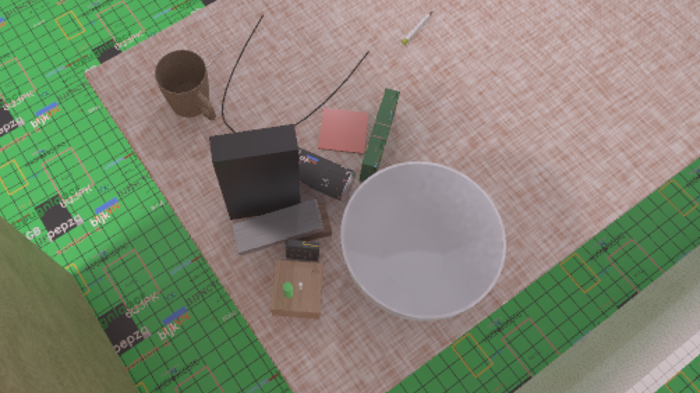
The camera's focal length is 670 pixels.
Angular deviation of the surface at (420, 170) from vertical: 9 deg
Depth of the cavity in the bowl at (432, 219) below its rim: 10.5 cm
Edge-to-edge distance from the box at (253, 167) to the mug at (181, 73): 12.5 cm
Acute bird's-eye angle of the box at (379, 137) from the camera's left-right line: 74 deg
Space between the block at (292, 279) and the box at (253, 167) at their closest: 9.0 cm
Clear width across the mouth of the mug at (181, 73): 8.1 cm
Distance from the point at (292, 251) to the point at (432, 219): 23.1 cm
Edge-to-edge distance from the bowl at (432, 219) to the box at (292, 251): 3.3 cm
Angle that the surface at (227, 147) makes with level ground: 0 deg
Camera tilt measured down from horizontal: 68 deg
